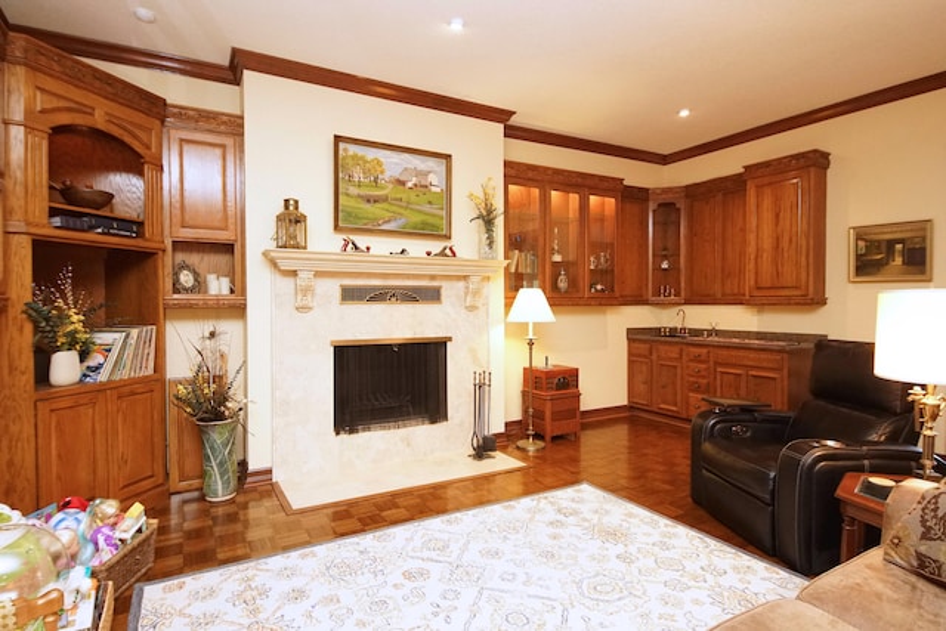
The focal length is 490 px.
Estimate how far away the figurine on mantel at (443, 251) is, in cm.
416.8
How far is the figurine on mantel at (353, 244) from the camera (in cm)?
378.6
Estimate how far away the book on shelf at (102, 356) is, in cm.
295.3
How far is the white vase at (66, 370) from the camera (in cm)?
272.1
